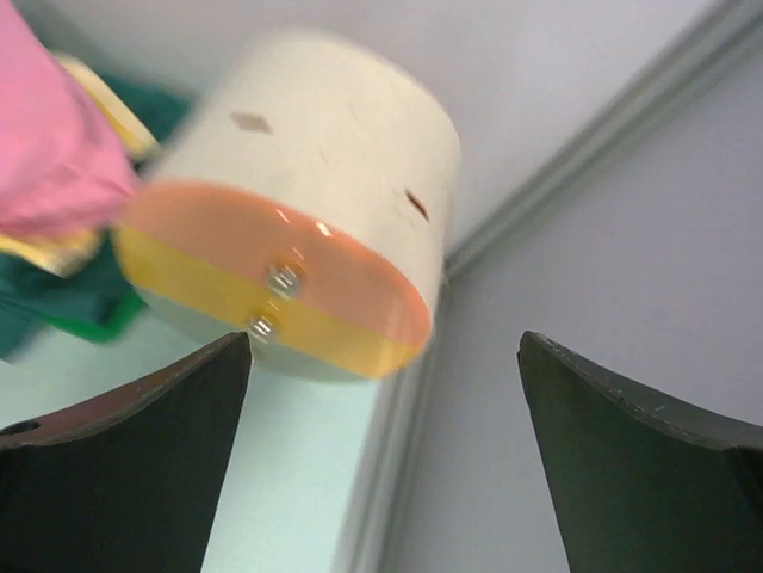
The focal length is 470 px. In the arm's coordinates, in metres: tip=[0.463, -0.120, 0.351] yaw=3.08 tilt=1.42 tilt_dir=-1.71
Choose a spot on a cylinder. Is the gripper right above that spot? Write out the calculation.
Cylinder: pixel (287, 221)
Going straight down, the gripper lands at: (240, 475)
Offset right in the image ≈ -0.022 m (measured in the arm's xy plane; from this camera angle, the point appears right of the landing spot)
Offset up in the image ≈ 0.103 m
Image right, in the arm's axes = (cos(yaw), sin(yaw)) = (cos(3.08), sin(3.08)) = (-0.998, 0.062)
Image up, in the arm's axes = (-sin(yaw), cos(yaw)) = (-0.062, -0.998)
Move = offset right * image right + offset up * image up = -0.022 * (-0.998, 0.062) + 0.103 * (-0.062, -0.998) = (0.016, -0.104) m
Target = tip + move = (0.463, -0.120) + (0.016, -0.104) = (0.479, -0.224) m
Length of the move = sqrt(0.016^2 + (-0.104)^2) = 0.105 m
Lined up (within 0.02 m)? 0.105 >= 0.02, so no
